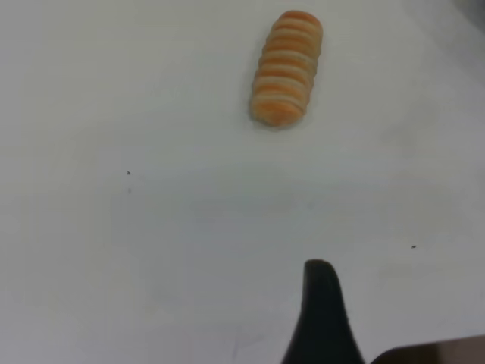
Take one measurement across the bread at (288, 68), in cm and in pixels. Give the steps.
True span ≈ 6.2 cm
Edge pixels: (259, 61), (313, 75)
Span in the image = √((313 − 259)² + (75 − 61)²) = 56 px
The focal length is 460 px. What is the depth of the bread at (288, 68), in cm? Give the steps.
Depth = focal length × true span ÷ span in the image = 460 × 6.2 ÷ 56 = 50.9 cm
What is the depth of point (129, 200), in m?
0.481
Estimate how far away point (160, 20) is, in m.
0.578
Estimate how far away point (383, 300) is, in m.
0.438
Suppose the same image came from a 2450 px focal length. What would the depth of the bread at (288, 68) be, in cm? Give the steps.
Depth = focal length × true span ÷ span in the image = 2450 × 6.2 ÷ 56 = 271.2 cm
